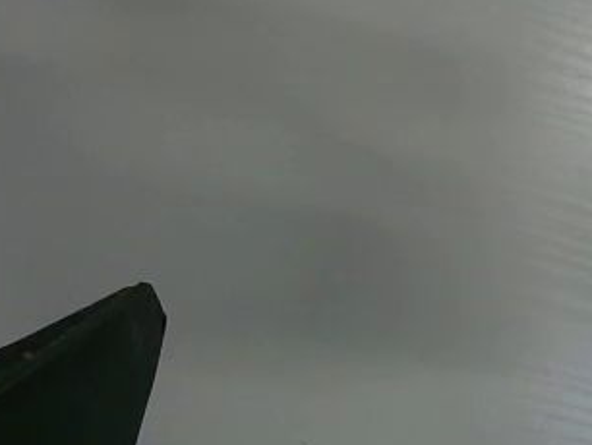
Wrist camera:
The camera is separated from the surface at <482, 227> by 21.6 cm.
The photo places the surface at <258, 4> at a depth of 21.3 cm.
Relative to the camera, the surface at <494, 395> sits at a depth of 22.8 cm.
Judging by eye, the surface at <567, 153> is 20.6 cm from the camera.
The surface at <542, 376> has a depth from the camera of 22.4 cm.
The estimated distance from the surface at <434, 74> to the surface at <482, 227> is 4.6 cm.
